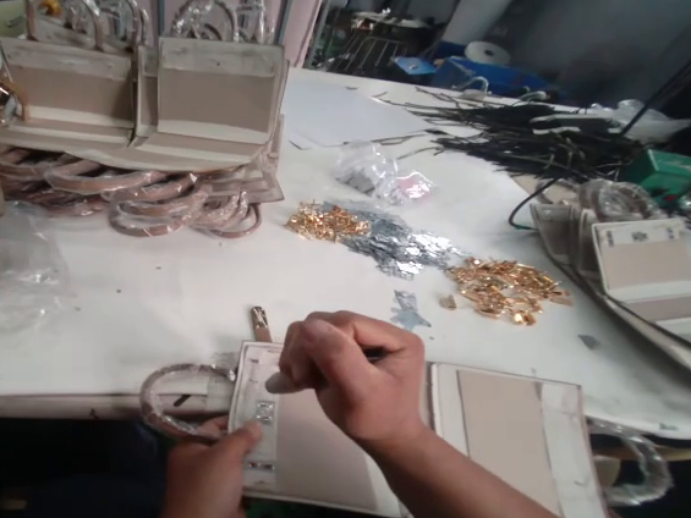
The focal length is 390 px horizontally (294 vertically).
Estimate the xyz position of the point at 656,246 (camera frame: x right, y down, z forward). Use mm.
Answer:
(484, -22, 782)

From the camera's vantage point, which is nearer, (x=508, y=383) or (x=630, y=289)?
(x=508, y=383)

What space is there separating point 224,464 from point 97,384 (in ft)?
0.53

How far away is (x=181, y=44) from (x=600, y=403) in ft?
2.67

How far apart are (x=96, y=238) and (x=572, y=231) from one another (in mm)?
801

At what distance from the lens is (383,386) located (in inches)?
8.51

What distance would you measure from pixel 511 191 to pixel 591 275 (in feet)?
1.27

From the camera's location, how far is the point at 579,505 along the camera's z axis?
1.385ft

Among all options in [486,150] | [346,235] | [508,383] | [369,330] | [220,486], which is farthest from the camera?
[486,150]

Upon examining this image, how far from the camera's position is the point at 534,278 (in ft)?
2.36

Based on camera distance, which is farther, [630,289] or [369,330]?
[630,289]

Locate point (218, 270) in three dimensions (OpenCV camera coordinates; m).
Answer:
(-0.176, 0.021, 0.512)

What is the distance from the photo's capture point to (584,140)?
1393 mm

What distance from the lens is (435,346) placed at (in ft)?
1.72

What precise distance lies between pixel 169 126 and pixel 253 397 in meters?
0.55

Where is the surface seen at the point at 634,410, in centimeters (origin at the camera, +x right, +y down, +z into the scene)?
(32.1, 23.8, 53.5)

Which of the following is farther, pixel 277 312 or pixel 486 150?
pixel 486 150

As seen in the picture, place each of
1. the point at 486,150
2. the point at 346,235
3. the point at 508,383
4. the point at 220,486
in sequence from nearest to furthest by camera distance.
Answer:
the point at 220,486, the point at 508,383, the point at 346,235, the point at 486,150

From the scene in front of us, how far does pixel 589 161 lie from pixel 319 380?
1.33 metres

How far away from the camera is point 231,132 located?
576mm

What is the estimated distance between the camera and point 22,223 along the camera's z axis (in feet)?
1.38

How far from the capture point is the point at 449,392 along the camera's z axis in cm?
45.1

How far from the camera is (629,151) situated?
141.3 centimetres
